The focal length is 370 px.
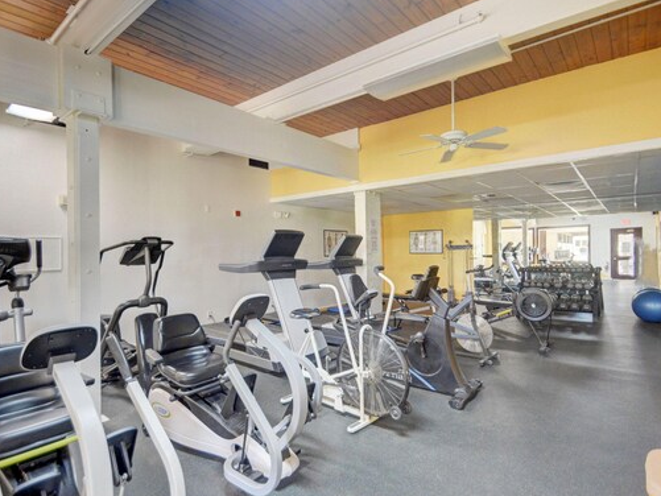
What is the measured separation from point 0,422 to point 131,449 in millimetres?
1000

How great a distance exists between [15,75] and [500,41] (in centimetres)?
391

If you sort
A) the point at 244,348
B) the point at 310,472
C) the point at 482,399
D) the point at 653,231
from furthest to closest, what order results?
the point at 653,231 > the point at 244,348 > the point at 482,399 > the point at 310,472

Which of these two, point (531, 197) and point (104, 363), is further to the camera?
point (531, 197)

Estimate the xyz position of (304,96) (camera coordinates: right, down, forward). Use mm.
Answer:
(-330, -1881, 4587)

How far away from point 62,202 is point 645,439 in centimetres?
651

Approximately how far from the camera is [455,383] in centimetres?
364

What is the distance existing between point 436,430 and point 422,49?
338 cm

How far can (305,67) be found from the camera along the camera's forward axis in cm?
423

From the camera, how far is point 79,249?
9.95 ft

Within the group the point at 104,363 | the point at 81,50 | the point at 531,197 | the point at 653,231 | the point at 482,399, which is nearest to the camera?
the point at 81,50

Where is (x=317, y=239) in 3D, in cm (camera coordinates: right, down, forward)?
(-32, -22, 904)

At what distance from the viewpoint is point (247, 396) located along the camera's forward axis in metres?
2.18

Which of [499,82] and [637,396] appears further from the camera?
[499,82]

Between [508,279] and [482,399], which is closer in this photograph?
[482,399]

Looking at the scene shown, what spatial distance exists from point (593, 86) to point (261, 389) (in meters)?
5.12

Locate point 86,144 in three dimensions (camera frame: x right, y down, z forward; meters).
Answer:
(-2.10, -0.90, 3.16)

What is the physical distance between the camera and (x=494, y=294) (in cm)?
724

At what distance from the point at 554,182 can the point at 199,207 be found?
6.02 meters

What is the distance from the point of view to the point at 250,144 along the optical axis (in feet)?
15.3

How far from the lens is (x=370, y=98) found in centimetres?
518

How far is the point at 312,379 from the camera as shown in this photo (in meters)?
2.76

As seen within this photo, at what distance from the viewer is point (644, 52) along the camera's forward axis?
406 cm
